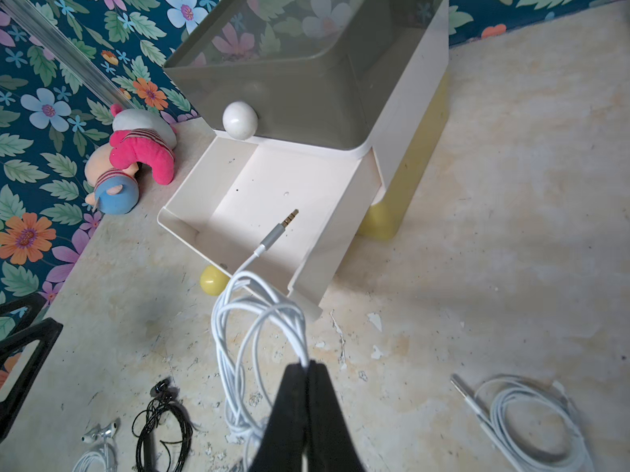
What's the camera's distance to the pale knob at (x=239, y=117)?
215 millimeters

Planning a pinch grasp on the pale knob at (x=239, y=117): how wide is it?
28 millimeters

